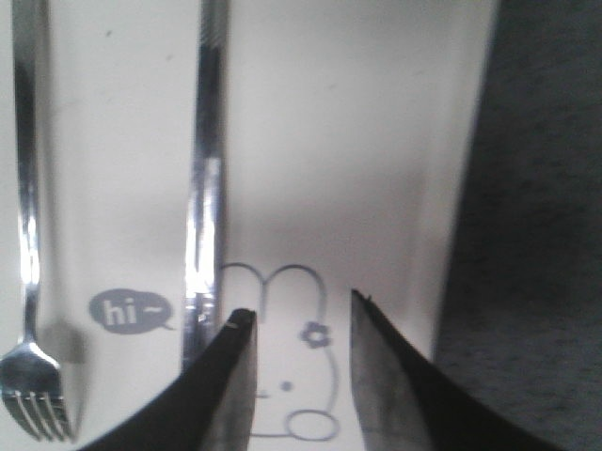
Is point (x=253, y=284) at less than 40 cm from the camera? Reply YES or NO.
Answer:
YES.
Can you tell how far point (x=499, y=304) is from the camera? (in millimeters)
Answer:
172
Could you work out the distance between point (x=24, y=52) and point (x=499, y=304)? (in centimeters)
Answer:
18.9
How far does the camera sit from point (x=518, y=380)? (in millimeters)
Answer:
177
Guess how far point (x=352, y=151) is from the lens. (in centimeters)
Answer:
16.2
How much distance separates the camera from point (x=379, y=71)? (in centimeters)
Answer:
15.6
